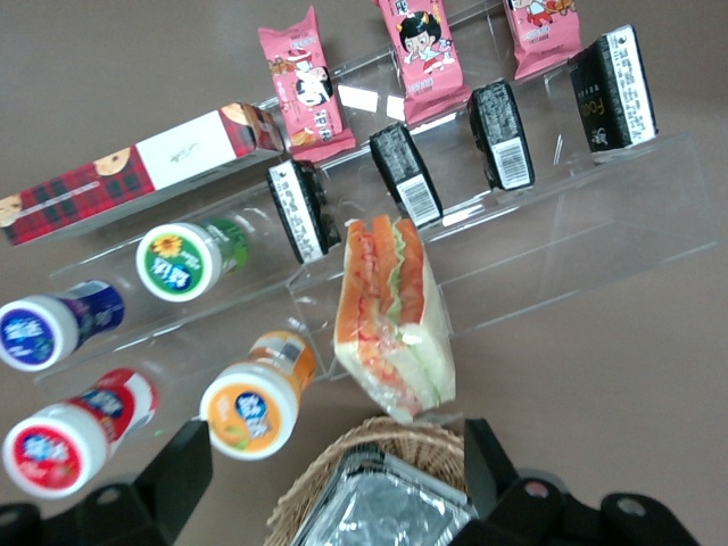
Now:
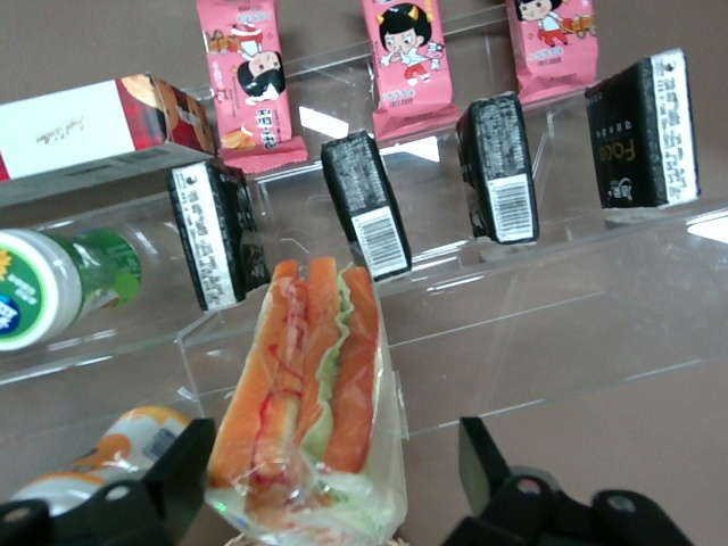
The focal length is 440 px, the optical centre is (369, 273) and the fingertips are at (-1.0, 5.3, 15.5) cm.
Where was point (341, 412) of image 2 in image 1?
[405, 300]
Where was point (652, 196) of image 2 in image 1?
[619, 139]
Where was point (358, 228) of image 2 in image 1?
[402, 192]
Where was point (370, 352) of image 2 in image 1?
[419, 268]
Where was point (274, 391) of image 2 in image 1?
[364, 295]
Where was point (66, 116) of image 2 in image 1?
[188, 141]
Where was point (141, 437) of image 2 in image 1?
[276, 347]
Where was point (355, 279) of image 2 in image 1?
[404, 227]
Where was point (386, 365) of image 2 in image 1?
[431, 279]
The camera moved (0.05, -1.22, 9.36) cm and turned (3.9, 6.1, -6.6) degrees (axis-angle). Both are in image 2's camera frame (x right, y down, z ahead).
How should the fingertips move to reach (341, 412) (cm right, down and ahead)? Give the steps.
Same point in image 1: (405, 300)
Lens distortion: small
Corrected for the turn = (405, 300) rotated by (-3.9, -6.1, 6.6) degrees = (353, 331)
Disparity in y = 331 - 412 = -81 px
Pixels from centre = 331 - 273 = 58 px
Depth = (focal length * move down - pixels from centre * move ahead) / disparity = (440 * (-1.22) - 58 * 9.36) / (-81) = (-536.8 - 542.88) / (-81) = -1079.68 / (-81) = 13.3 cm
Right of the camera = (x - centre x) * depth / focal length = (341 - 369) * 13.3 / 440 = -0.8 cm
Down from the camera = (y - centre y) * depth / focal length = (412 - 273) * 13.3 / 440 = 4.2 cm
Offset = (right, down, depth) - fingertips = (-0.8, 4.2, 13.3) - (-1.0, 5.3, 15.5) = (0.2, -1.1, -2.2) cm
Between the fingers? maybe
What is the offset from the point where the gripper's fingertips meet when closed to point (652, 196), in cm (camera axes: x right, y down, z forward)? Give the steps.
Same point in image 1: (619, 139)
Lens distortion: small
Corrected for the turn = (619, 139) rotated by (-3.9, -6.1, 6.6) degrees = (568, 202)
Disparity in x = 568 - 652 = -84 px
Pixels from centre = 568 - 369 = 199 px
Depth = (focal length * move right - pixels from centre * move ahead) / disparity = (440 * 0.05 - 199 * 9.36) / (-84) = (22 - 1862.64) / (-84) = -1840.64 / (-84) = 21.9 cm
Right of the camera ~ 14.3 cm
Down from the camera ~ -3.9 cm
Offset = (right, down, depth) - fingertips = (14.3, -3.9, 21.9) - (-1.0, 5.3, 15.5) = (15.3, -9.2, 6.4) cm
Between the fingers? no
